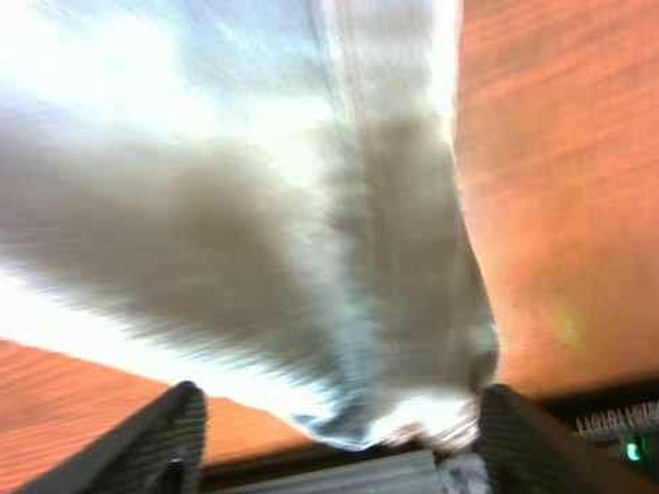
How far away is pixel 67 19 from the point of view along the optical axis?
0.117m

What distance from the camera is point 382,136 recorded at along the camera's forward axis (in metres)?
0.142

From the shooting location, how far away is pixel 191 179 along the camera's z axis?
149 millimetres

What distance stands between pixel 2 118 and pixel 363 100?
108 millimetres

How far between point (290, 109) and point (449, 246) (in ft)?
0.267

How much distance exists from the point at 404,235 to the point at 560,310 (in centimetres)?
9.7

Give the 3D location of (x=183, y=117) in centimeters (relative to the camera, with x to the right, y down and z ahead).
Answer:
(-4.4, -3.9, 13.4)

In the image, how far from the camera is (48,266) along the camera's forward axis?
0.174 meters

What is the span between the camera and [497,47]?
0.127 metres

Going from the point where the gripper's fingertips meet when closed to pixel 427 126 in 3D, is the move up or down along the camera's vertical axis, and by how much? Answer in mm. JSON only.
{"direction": "up", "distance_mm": 73}

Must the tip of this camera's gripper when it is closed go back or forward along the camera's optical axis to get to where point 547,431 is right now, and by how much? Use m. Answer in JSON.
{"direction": "back", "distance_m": 0.026}

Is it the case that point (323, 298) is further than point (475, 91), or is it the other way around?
point (323, 298)

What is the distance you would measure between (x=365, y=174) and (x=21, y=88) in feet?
0.345

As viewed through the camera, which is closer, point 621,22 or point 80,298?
point 621,22

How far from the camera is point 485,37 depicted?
4.92 inches

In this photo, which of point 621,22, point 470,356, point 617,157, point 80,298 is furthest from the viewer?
point 470,356

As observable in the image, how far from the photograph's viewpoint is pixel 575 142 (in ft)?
0.484

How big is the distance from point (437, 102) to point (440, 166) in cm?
2.3

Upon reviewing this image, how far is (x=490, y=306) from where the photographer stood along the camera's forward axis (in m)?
0.200

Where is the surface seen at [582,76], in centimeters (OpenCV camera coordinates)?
(7.8, -5.2, 13.3)

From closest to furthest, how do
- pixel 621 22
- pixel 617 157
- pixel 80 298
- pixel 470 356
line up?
pixel 621 22
pixel 617 157
pixel 80 298
pixel 470 356

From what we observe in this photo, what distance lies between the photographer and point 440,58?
0.128 meters

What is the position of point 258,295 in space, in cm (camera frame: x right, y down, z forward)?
(-2.9, 2.0, 18.8)

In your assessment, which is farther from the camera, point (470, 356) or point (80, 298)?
point (470, 356)

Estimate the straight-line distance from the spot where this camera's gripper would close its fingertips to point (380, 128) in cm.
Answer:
8.6

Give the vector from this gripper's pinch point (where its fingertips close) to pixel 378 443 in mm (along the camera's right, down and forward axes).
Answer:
(26, 81, 164)

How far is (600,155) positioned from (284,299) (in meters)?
0.131
